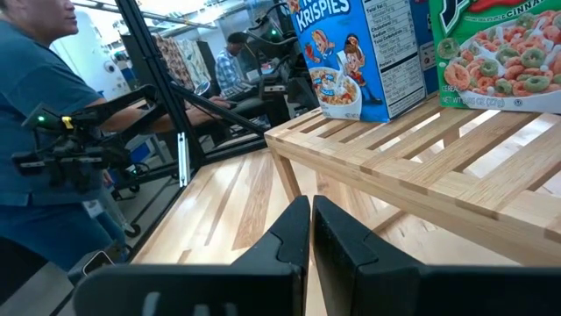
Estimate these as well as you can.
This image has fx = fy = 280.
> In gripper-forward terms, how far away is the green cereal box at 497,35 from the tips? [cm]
5.1
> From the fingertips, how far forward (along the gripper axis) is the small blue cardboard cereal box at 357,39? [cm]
9.1
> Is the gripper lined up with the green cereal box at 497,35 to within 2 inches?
no
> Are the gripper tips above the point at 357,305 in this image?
yes
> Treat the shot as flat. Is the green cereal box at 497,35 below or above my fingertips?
above
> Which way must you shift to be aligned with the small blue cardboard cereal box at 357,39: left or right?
right
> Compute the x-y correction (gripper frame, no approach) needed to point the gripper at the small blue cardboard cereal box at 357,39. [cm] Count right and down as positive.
[3.5, -6.4]
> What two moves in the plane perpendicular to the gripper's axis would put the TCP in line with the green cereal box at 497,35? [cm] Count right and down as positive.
[9.3, -6.4]
